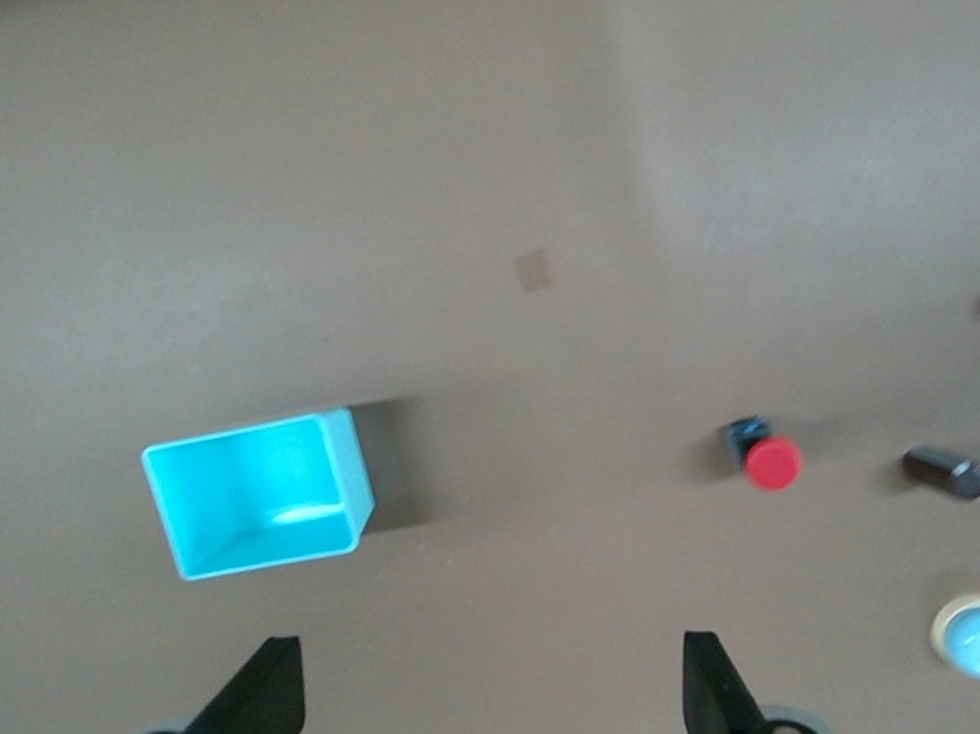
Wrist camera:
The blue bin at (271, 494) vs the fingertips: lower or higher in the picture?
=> Higher
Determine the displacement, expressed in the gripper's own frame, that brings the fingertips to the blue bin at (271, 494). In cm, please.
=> 21.8 cm left, then 4.7 cm down, then 38.4 cm forward
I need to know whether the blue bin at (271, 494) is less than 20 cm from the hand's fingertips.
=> No
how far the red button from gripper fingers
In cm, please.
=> 33.4 cm
